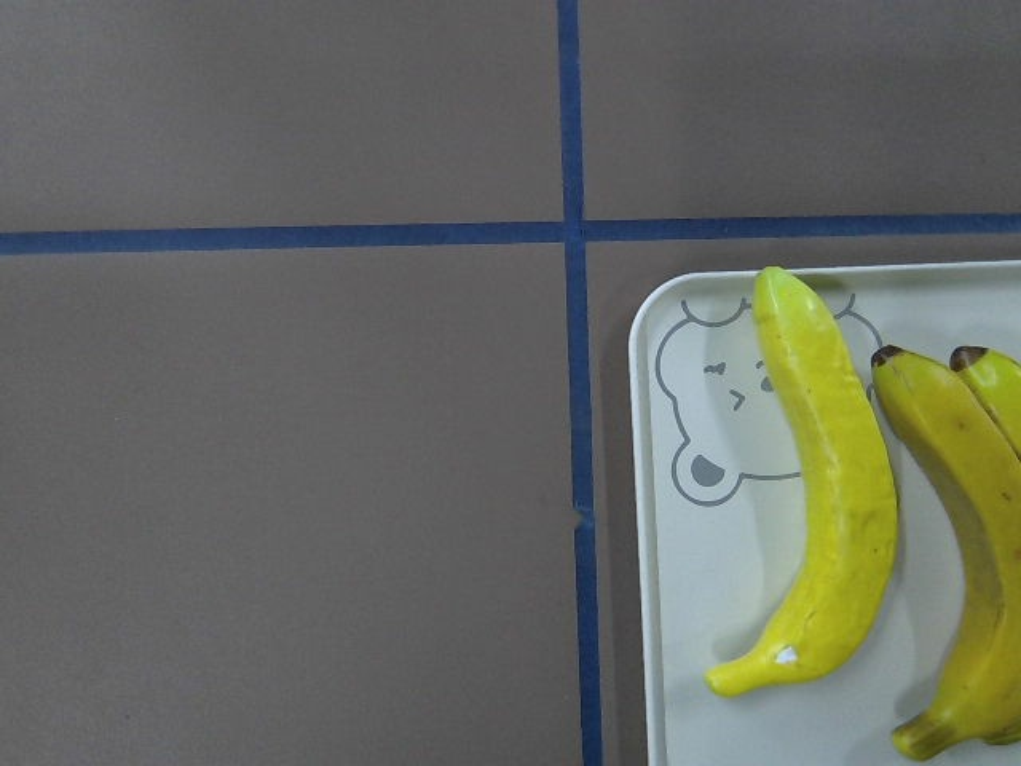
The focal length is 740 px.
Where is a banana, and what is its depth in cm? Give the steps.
Location: (823, 618)
Opposite edges: (791, 682), (836, 325)
Apparent span = sqrt((836 - 791)**2 + (682 - 325)**2) = 360 px
True span ~ 16.4 cm
Depth = focal length * true span / apparent span = 740 * 16.4 / 360 = 33.7 cm
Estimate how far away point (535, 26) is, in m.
0.349
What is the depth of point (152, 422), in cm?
34.0
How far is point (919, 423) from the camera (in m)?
0.338
